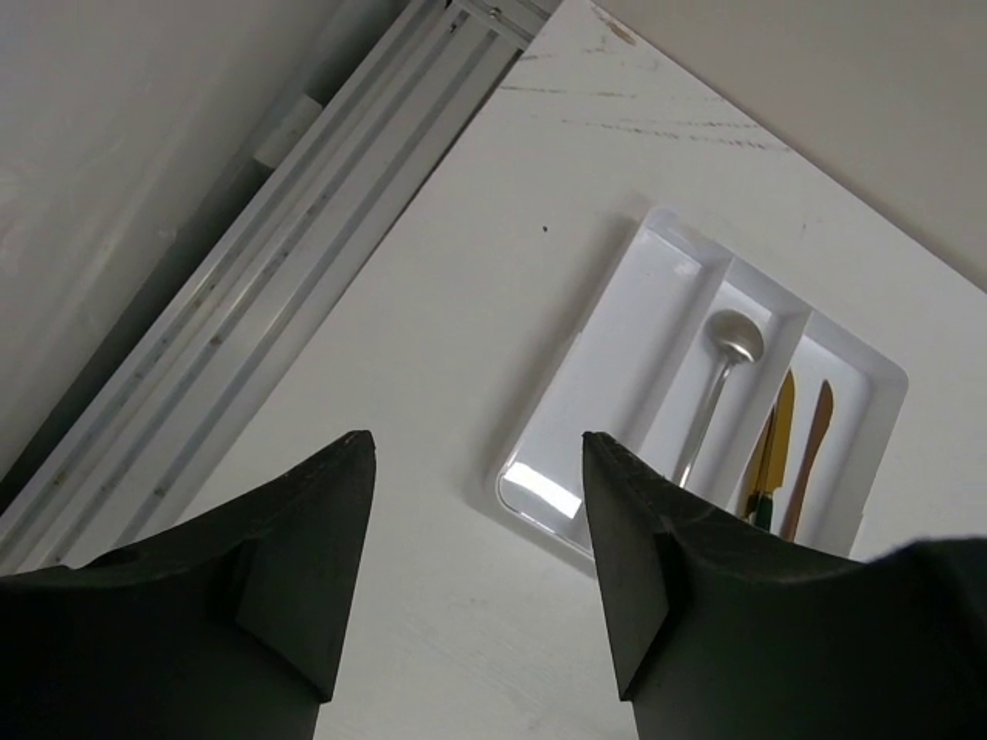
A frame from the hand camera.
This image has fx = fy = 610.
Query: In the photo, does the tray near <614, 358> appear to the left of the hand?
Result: no
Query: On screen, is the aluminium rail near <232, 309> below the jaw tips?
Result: No.
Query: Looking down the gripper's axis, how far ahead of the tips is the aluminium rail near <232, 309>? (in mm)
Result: Roughly 237 millimetres ahead of the tips.
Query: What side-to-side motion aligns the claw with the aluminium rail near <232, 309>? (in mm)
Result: 189 millimetres to the left, more or less.
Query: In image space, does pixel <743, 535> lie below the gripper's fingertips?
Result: Yes.
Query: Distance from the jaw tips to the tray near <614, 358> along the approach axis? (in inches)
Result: Approx. 9.1 inches.
